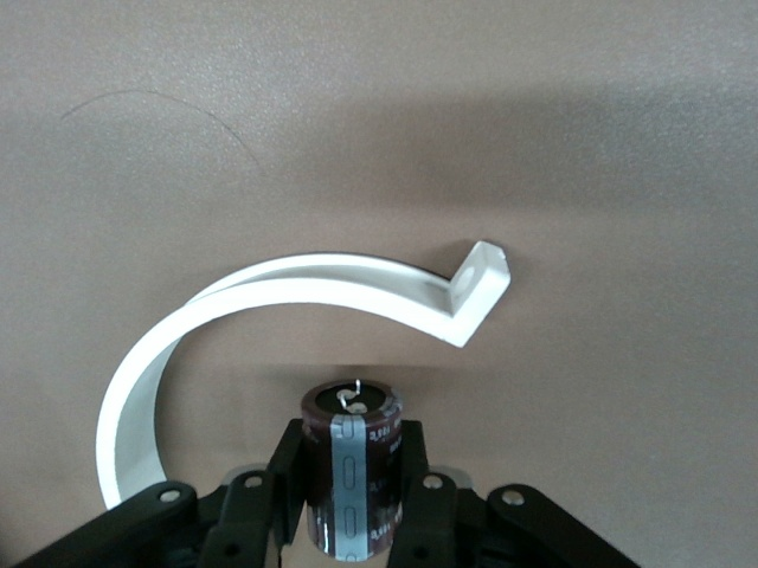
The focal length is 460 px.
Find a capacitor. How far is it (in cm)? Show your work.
Location: (351, 417)
Endpoints: (308, 470), (399, 470)
Apparent size = 399 − 308 = 91 px
True size ≈ 2.7 cm
Distance from the camera = focal length × true size ÷ apparent size = 460 × 2.7 ÷ 91 = 13.6 cm
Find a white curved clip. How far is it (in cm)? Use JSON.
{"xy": [400, 292], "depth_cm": 13.2}
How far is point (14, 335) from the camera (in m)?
0.170
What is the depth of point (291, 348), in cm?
16.4
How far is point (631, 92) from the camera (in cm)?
13.0
